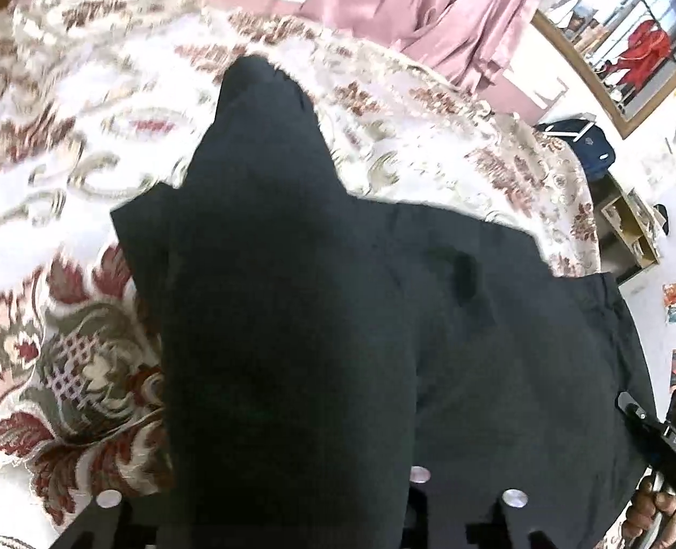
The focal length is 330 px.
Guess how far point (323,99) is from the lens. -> Approximately 16.4 inches
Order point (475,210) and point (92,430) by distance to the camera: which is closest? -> Point (92,430)
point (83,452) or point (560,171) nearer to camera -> Point (83,452)
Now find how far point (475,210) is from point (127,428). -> Approximately 17.3 inches
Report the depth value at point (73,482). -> Approximately 3.5 inches
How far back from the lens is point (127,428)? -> Approximately 4.6 inches
